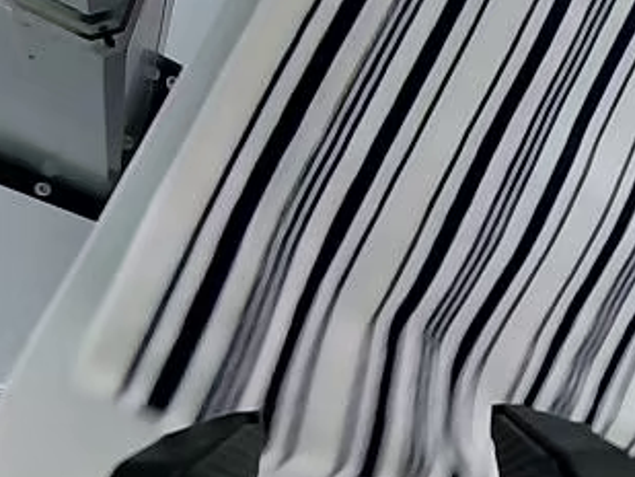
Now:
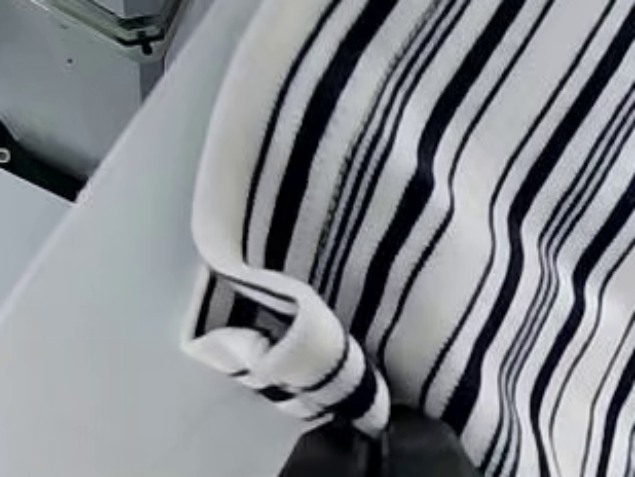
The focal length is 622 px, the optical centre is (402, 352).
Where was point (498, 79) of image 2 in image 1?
[447, 61]
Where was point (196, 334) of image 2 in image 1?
moved
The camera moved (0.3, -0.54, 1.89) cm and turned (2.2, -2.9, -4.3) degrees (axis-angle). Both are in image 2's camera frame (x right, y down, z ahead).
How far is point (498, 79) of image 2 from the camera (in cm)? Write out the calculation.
Match in image 1: (447, 61)
Lens distortion: small
Without the rotation = (447, 61) rotated by (-2.2, 2.9, 4.3) degrees = (498, 93)
Shift in y = 93 - 79 = 14 px
Pixels from centre = 93 - 352 = -259 px
Depth = (focal length · move down - pixels from centre · move ahead) / shift = (622 · (-0.54) - (-259) · 1.89) / 14 = (-335.88 - (-489.51)) / 14 = 153.63 / 14 = 11.0 cm
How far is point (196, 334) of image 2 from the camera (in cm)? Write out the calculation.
Match in image 1: it moved, so can't triangulate
Depth by eye ≈ 8.4 cm
